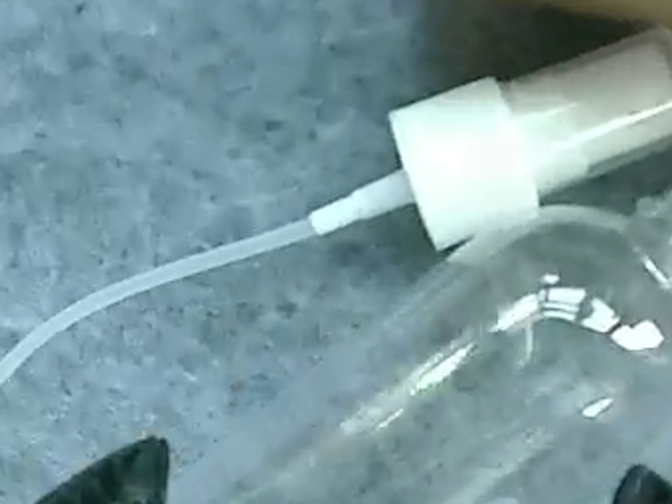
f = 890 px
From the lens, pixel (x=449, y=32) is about 5.8 inches away.
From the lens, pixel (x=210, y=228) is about 6.2 inches away.
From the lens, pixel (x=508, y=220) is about 5.2 inches away.
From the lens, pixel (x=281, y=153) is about 6.0 inches away.
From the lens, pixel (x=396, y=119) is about 5.5 inches away.
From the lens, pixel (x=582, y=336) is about 5.7 inches away.
